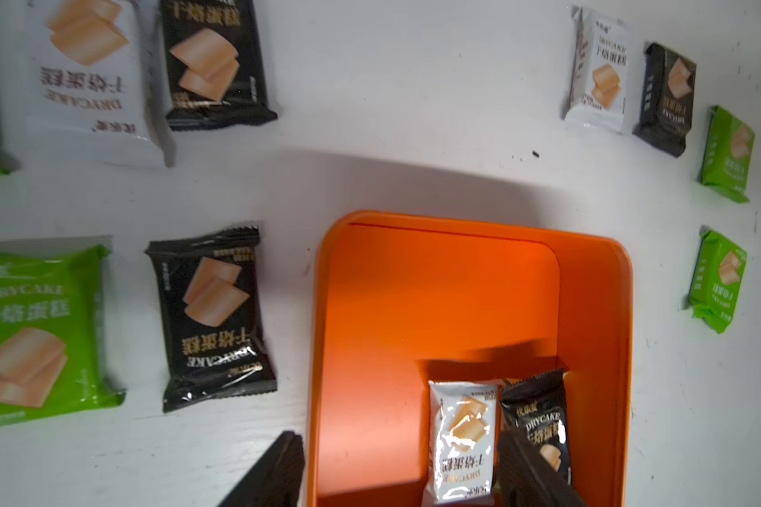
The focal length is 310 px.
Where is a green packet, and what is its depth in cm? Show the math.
Location: (40, 362)
Endpoints: (42, 259), (46, 416)
Size in pixels = sqrt((46 - 42)^2 + (416 - 259)^2) = 157 px
Physical size: about 6.6 cm
Depth = focal length * physical size / size in pixels = 310 * 6.6 / 157 = 13.0 cm
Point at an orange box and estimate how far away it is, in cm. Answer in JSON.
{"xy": [430, 288], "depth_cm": 20.8}
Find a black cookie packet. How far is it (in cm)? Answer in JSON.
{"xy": [211, 31], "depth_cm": 15.5}
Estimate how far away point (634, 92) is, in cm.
26.7
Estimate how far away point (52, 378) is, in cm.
13.8
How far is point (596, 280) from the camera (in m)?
0.21
